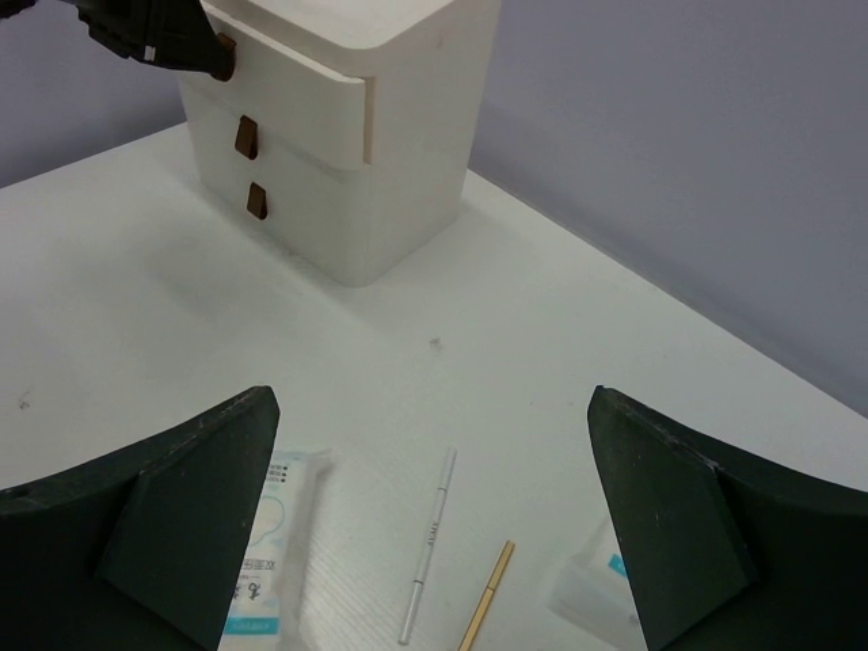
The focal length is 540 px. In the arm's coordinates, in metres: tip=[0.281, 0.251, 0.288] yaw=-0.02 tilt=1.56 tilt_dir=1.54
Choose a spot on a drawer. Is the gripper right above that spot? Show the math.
Drawer: pixel (305, 102)
Going straight down, the gripper lands at: (378, 621)
Offset right in the image ≈ -0.086 m
Offset up in the image ≈ 0.319 m
Image right, in the arm's axes = (cos(yaw), sin(yaw)) = (cos(-0.02), sin(-0.02)) = (1.000, -0.020)
Image up, in the arm's axes = (-sin(yaw), cos(yaw)) = (0.020, 1.000)
Move = offset right · image right + offset up · image up = -0.086 · (1.000, -0.020) + 0.319 · (0.020, 1.000) = (-0.080, 0.321) m
Target = tip + move = (0.281, 0.251) + (-0.080, 0.321) = (0.201, 0.572) m
Length of the move = √((-0.080)² + 0.321²) = 0.331 m
Lined up (within 0.02 m)? 0.331 ≥ 0.02, so no
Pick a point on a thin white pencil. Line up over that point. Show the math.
Thin white pencil: pixel (453, 453)
Going straight down, the gripper lands at: (378, 621)
Offset right in the image ≈ 0.055 m
Offset up in the image ≈ 0.130 m
Image right, in the arm's axes = (cos(yaw), sin(yaw)) = (cos(-0.02), sin(-0.02)) = (1.000, -0.020)
Image up, in the arm's axes = (-sin(yaw), cos(yaw)) = (0.020, 1.000)
Move = offset right · image right + offset up · image up = 0.055 · (1.000, -0.020) + 0.130 · (0.020, 1.000) = (0.058, 0.129) m
Target = tip + move = (0.281, 0.251) + (0.058, 0.129) = (0.339, 0.380) m
Length of the move = √(0.058² + 0.129²) = 0.141 m
Lined up before moving (within 0.02 m)? 0.141 ≥ 0.02, so no
